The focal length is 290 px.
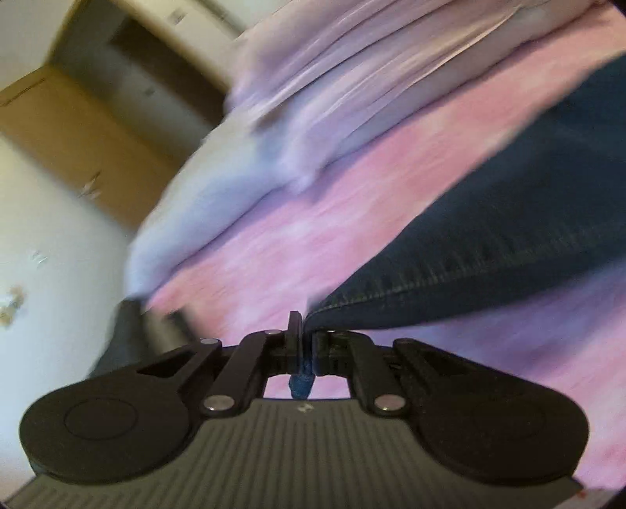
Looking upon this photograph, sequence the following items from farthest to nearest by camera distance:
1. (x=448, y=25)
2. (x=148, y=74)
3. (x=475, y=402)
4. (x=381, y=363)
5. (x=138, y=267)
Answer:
1. (x=148, y=74)
2. (x=138, y=267)
3. (x=448, y=25)
4. (x=381, y=363)
5. (x=475, y=402)

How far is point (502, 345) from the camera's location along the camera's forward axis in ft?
0.535

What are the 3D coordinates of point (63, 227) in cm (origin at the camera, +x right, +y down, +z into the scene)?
(-146.2, -14.2, 132.4)

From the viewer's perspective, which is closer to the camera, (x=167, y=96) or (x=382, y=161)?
(x=382, y=161)

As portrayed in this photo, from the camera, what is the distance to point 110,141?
1676 mm

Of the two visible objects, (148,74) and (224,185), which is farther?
(148,74)

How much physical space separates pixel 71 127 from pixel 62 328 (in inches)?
52.66

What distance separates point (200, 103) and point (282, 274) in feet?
8.819

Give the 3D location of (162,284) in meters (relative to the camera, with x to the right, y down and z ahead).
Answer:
(-0.377, 0.088, 0.709)

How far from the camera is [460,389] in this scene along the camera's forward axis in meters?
0.061

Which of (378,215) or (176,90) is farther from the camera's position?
(176,90)

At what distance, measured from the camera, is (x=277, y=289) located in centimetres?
37.4

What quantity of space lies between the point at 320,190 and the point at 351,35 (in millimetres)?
251

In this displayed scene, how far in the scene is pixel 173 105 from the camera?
7.609 feet

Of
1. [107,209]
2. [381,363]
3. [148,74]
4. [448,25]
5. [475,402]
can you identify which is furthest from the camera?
[148,74]

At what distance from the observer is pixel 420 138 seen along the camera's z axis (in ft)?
1.134

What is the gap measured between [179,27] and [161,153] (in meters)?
1.039

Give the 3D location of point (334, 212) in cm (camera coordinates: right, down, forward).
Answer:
(3.8, -5.2, 38.6)

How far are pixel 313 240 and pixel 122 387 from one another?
332mm

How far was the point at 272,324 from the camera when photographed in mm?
343

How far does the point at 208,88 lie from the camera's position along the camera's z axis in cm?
232.2

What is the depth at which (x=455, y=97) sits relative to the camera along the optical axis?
0.341m

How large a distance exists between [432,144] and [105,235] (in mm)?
1916
